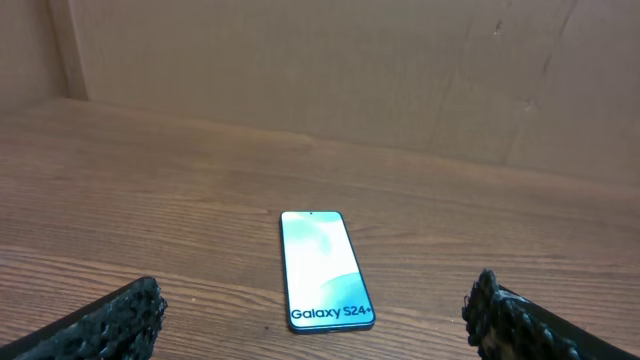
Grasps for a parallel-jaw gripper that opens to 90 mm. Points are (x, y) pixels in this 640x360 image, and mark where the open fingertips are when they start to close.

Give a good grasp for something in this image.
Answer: [[276, 264], [362, 264]]

